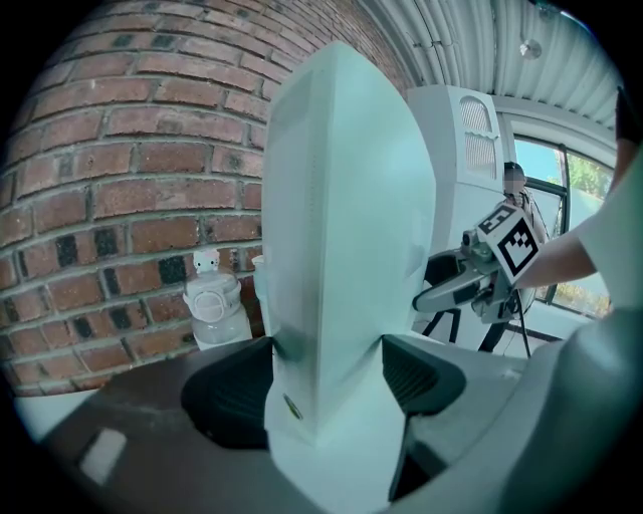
The spot at <246, 134> and the spot at <449, 170>: which of them is farther from the lens?
I'd go with the spot at <449, 170>.
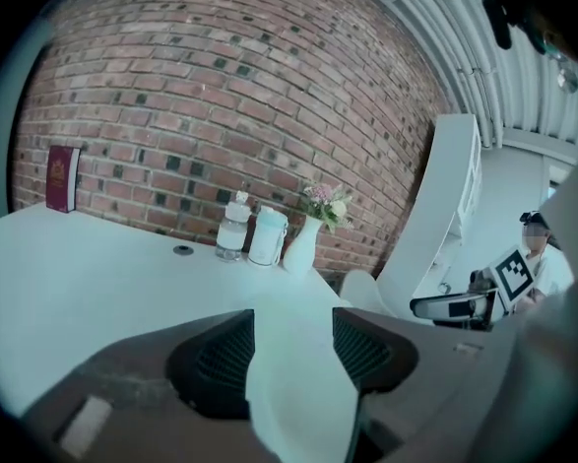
The spot at <351, 264> and the spot at <365, 187>: which of them is farther from the lens?
I'd go with the spot at <351, 264>.
